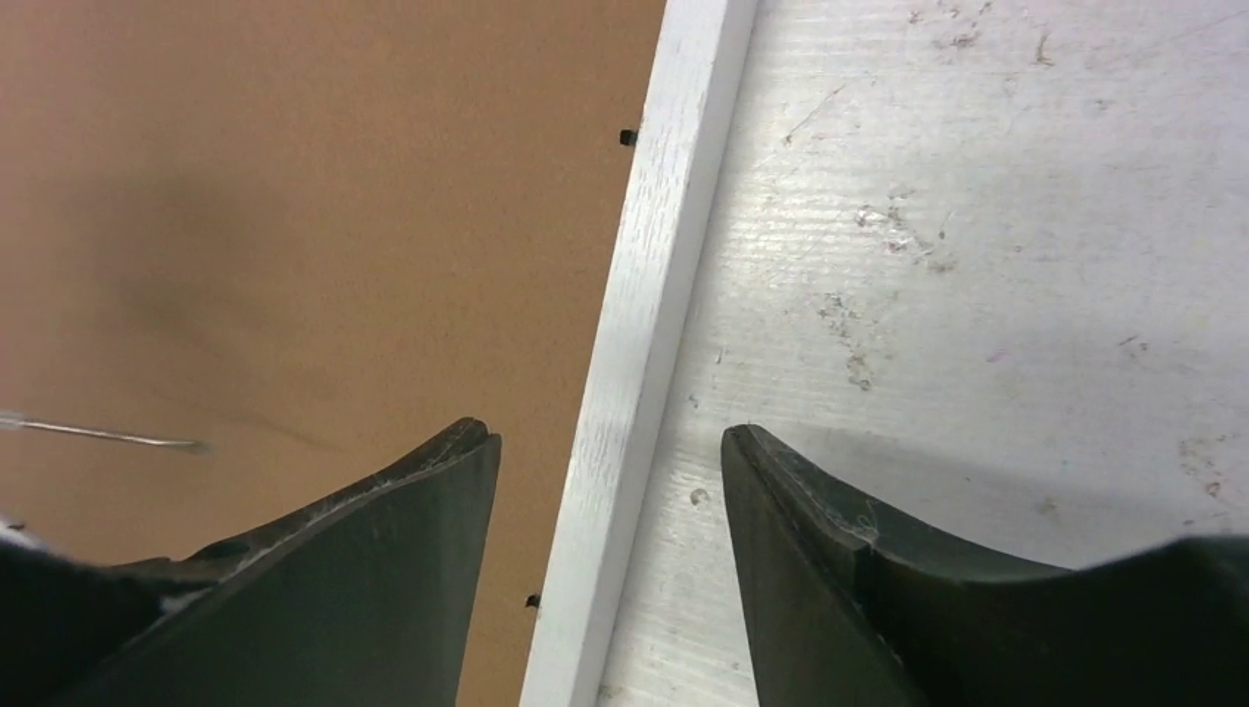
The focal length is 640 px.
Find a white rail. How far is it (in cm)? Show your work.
Position in the image: (650, 295)
Edges: (593, 343), (675, 361)
Apparent size = √((675 − 593)² + (361 − 343)²) = 84 px
Real size ≈ 2.7 cm
Depth = focal length × real size ÷ apparent size = 640 × 2.7 ÷ 84 = 20.6 cm
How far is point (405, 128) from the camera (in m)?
0.23
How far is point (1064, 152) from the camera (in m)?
0.16
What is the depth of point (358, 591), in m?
0.07
